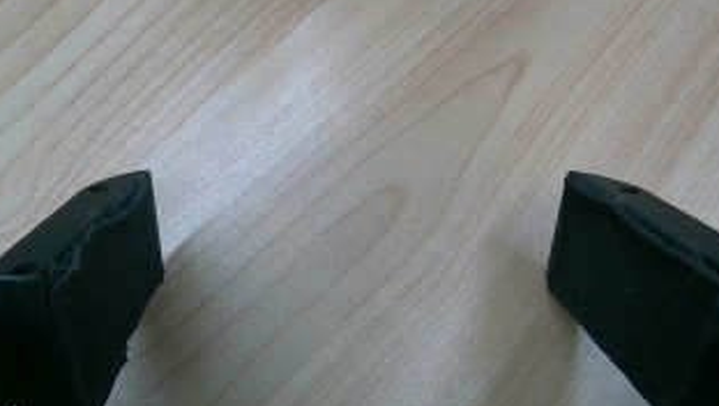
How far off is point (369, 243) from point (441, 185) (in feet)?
0.070

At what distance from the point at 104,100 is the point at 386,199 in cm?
7.0

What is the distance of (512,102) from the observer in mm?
123

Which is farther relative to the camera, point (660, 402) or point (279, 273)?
point (279, 273)

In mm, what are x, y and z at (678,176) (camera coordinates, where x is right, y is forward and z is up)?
(72, 118, 6)

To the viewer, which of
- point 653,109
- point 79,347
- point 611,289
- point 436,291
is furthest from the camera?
point 653,109

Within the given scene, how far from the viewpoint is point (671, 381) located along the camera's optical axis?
0.071 meters

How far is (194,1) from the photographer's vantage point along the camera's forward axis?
130mm

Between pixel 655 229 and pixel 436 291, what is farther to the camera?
pixel 436 291

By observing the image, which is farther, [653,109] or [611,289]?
[653,109]

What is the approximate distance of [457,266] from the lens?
104 millimetres

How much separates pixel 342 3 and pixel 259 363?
0.093m

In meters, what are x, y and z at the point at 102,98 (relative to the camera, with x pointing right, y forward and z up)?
(-0.061, 0.115, 0.025)

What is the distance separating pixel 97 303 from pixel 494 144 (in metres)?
0.089

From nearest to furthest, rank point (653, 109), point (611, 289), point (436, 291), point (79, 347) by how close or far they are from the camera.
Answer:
point (79, 347) < point (611, 289) < point (436, 291) < point (653, 109)

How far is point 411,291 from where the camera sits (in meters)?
0.101

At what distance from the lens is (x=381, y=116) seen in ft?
0.389

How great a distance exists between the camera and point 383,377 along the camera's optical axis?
0.093 m

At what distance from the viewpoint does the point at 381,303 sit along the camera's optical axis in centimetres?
9.9

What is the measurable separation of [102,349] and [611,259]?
7.7cm

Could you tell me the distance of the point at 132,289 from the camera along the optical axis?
0.076m

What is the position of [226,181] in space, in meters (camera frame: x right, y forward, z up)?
(-0.029, 0.108, 0.005)

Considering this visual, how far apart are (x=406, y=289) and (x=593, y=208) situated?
3.7 cm
